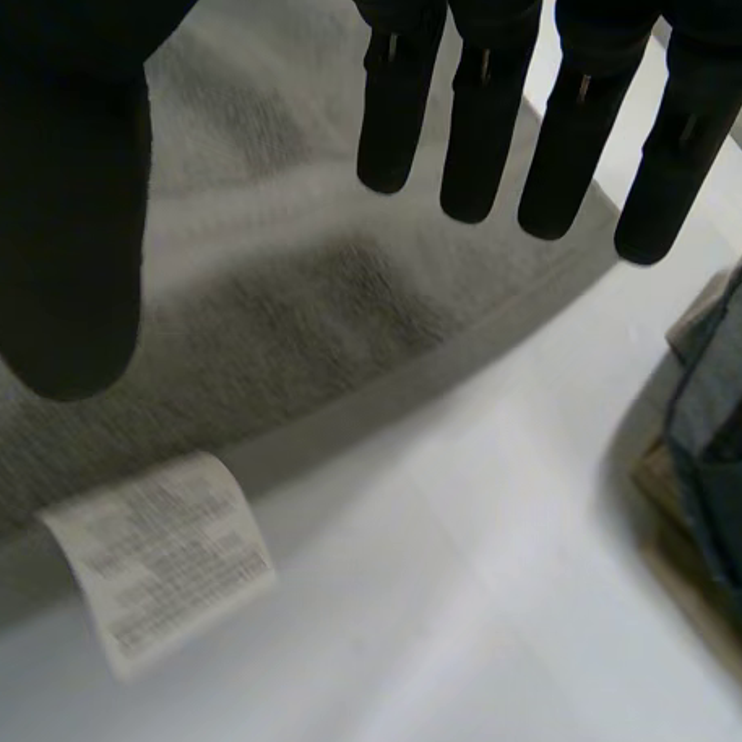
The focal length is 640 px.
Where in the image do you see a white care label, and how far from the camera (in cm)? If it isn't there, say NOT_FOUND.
(166, 552), 17.6 cm

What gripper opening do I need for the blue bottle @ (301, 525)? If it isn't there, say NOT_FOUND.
NOT_FOUND

